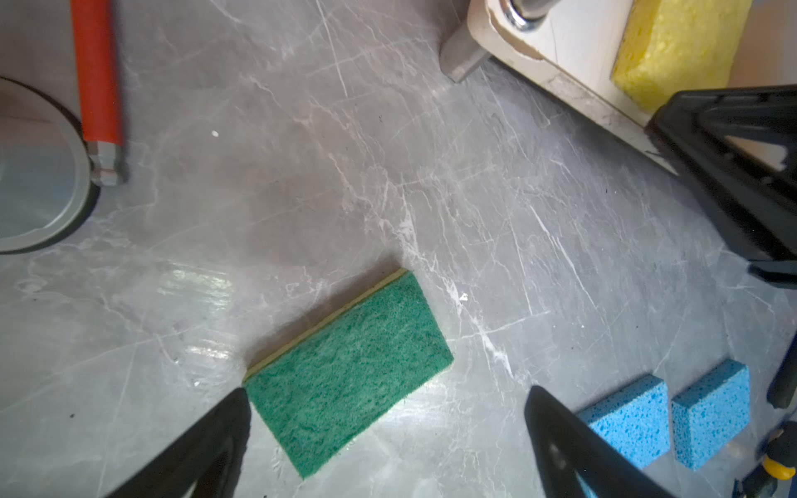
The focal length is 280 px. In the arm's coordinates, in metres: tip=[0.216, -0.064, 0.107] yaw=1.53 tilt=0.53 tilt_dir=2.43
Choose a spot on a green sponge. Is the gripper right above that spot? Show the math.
Green sponge: at (348, 370)
Where the gripper would land: (345, 327)
Gap right in the picture ≈ 0.002 m
Gap up in the picture ≈ -0.025 m
Picture right, in the arm's axes = (cos(yaw), sin(yaw)) = (cos(1.53), sin(1.53)) = (0.041, 0.999)
Picture up, in the arm's axes = (-sin(yaw), cos(yaw)) = (-0.999, 0.041)
Move = gap right × picture right + gap up × picture up = 0.002 × (0.041, 0.999) + (-0.025) × (-0.999, 0.041) = (0.025, 0.001) m
Target = tip + move = (0.216, -0.064) + (0.025, 0.001) = (0.241, -0.063) m
Distance to move = √(0.025² + 0.001²) = 0.025 m
Lined up (within 0.02 m)? 0.025 ≥ 0.02, so no
